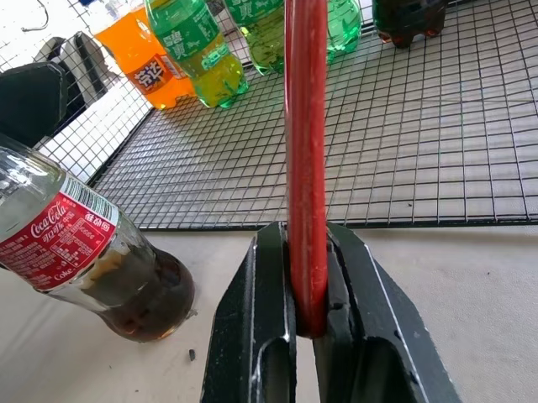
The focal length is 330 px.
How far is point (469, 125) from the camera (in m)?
0.21
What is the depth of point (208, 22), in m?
0.32
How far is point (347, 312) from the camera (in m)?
0.06
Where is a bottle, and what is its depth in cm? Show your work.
Pixel: (183, 25)
Endpoints: (175, 61), (219, 31)
Apparent span = √((219 − 175)² + (61 − 31)²) = 53 px
Physical span ≈ 5.4 cm
Depth = focal length × physical span ÷ apparent span = 330 × 5.4 ÷ 53 = 33.6 cm
